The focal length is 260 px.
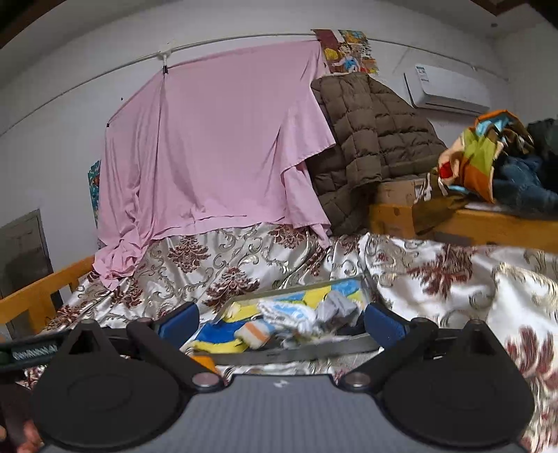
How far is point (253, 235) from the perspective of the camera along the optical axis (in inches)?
35.16

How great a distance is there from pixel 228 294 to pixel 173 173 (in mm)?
777

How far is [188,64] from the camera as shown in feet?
3.732

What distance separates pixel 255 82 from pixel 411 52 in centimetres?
123.7

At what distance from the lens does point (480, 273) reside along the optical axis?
0.298 m

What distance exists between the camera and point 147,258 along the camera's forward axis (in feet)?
2.932

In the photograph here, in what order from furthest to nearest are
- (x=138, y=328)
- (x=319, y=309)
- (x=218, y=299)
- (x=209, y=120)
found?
(x=209, y=120)
(x=218, y=299)
(x=319, y=309)
(x=138, y=328)

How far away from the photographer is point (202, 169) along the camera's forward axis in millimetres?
1173

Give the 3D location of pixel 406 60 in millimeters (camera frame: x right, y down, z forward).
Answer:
(887, -1297, 1349)

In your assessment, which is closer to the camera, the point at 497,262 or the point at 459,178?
the point at 497,262

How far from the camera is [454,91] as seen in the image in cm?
125.8

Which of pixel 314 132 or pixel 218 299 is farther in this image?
pixel 314 132

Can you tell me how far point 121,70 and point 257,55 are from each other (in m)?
0.839

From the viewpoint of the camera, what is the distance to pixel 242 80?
1182 millimetres

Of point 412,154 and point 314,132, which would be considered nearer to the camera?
point 412,154

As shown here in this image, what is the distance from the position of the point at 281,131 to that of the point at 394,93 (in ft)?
1.869

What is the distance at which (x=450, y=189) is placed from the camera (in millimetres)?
485

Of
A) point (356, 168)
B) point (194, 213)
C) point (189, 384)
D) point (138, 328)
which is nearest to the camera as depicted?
point (189, 384)

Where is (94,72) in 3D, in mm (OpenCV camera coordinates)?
(-1196, -1080, 1038)

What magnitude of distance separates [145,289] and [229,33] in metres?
1.476

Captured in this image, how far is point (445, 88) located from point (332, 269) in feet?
5.044

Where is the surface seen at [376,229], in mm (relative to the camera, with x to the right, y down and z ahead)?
(327, -44, 862)

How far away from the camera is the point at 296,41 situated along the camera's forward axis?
1.206 m
